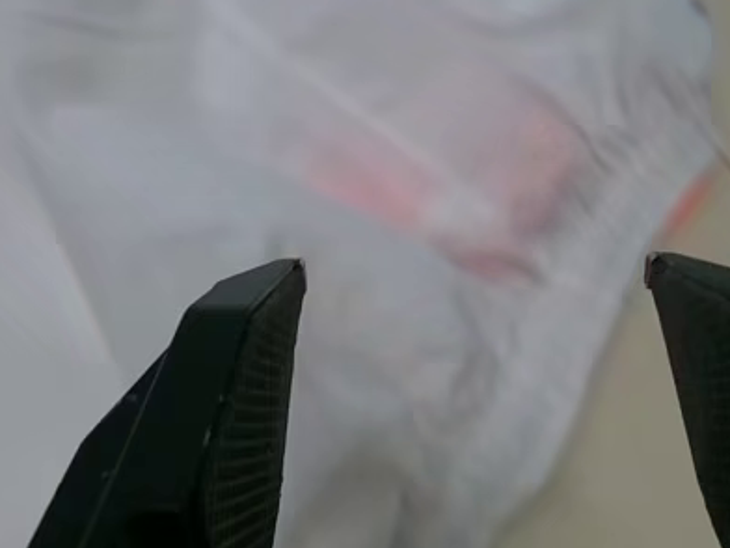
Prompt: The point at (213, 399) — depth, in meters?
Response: 0.068

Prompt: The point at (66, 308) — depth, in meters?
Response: 0.199

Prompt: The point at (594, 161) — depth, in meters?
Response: 0.266

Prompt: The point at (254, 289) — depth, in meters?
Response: 0.085

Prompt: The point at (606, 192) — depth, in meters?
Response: 0.265

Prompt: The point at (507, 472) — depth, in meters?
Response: 0.221

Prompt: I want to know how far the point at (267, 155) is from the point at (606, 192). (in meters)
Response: 0.125

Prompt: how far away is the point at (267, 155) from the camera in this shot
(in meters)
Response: 0.226

